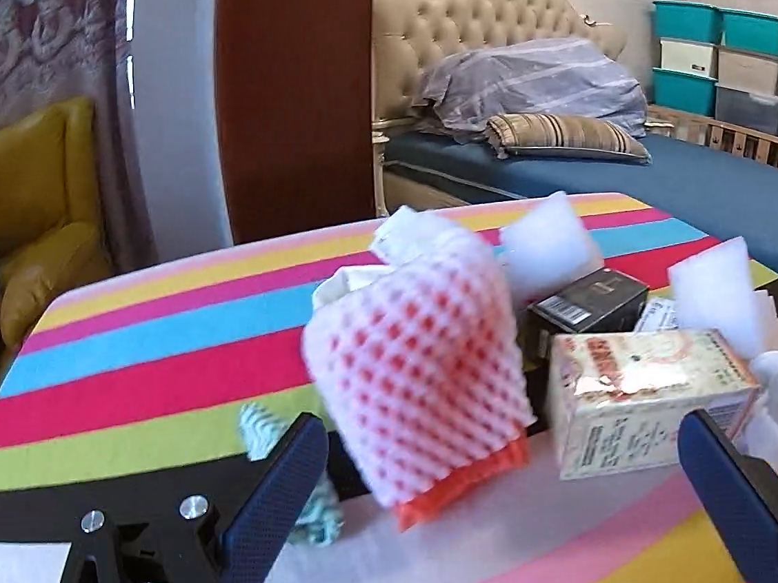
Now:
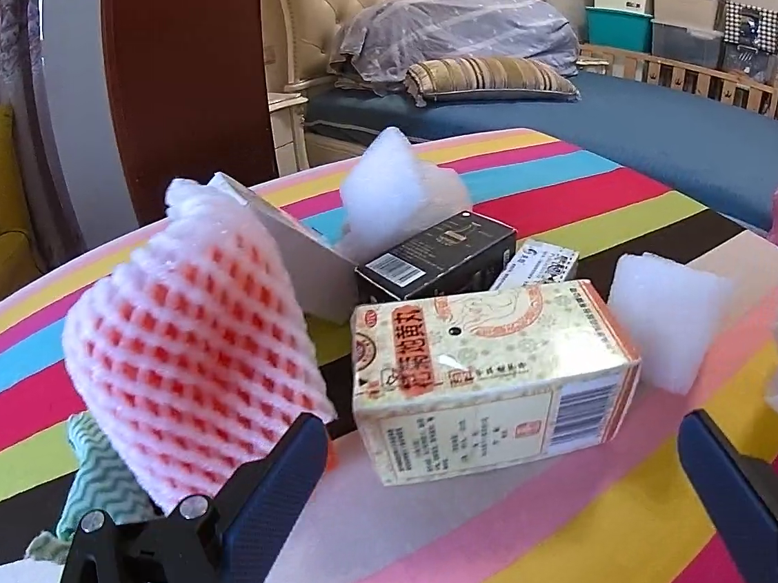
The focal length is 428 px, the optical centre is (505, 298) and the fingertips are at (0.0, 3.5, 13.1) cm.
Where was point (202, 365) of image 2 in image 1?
[442, 371]
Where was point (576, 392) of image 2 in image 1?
[721, 405]
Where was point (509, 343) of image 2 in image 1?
[675, 369]
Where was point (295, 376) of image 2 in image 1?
[510, 384]
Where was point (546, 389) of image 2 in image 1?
[703, 401]
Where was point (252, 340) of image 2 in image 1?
[482, 352]
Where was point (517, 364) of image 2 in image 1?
[683, 383]
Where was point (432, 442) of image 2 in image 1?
[617, 440]
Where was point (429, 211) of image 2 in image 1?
[584, 267]
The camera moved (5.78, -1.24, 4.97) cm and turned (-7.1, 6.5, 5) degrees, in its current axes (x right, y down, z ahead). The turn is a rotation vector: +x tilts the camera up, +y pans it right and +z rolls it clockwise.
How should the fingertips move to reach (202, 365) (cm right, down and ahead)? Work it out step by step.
In image 1: (442, 371)
Lens distortion: too large to triangulate
Estimated depth ≈ 10.8 cm
Right of the camera ≈ -9.5 cm
Down from the camera ≈ 2.1 cm
Offset = (right, down, depth) - fingertips = (-9.5, 2.1, 10.8) - (0.0, 3.5, 13.1) = (-9.5, -1.4, -2.3) cm
If I closed now, would that point be between the fingertips? no
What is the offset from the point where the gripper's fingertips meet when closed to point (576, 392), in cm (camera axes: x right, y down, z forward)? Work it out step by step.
In image 1: (721, 405)
Lens distortion: too large to triangulate
Estimated depth ≈ 14.3 cm
Right of the camera = (x - centre x) * depth / focal length = (576 - 505) * 14.3 / 428 = 2.4 cm
Down from the camera = (y - centre y) * depth / focal length = (392 - 298) * 14.3 / 428 = 3.1 cm
Offset = (right, down, depth) - fingertips = (2.4, 3.1, 14.3) - (0.0, 3.5, 13.1) = (2.4, -0.4, 1.2) cm
If I closed now, would that point be between the fingertips? maybe
